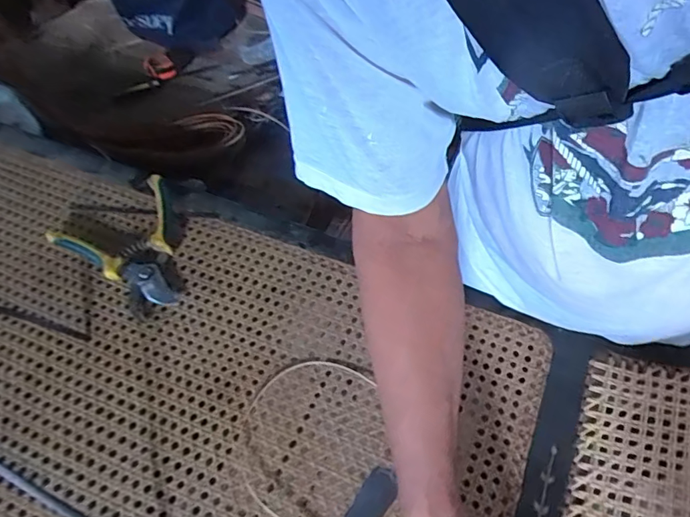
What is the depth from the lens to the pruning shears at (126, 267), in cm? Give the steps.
Edge pixels: (47, 240), (163, 178)
Actual span parallel to the image plane ≈ 15.1 cm
Apparent span = √((163 - 47)² + (240 - 178)²) = 132 px
Focal length ≈ 510 px
Depth = focal length · actual span / apparent span = 510 · 15.1 / 132 = 58.3 cm
